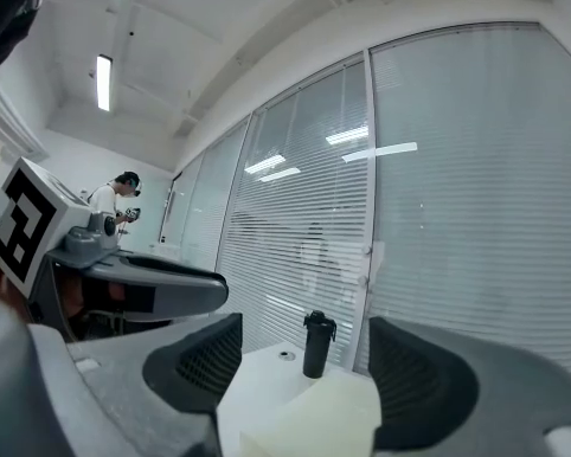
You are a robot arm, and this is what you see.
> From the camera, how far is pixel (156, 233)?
approx. 121.2 in
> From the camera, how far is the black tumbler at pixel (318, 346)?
approx. 19.1 in
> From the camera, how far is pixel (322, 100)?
approx. 36.4 in
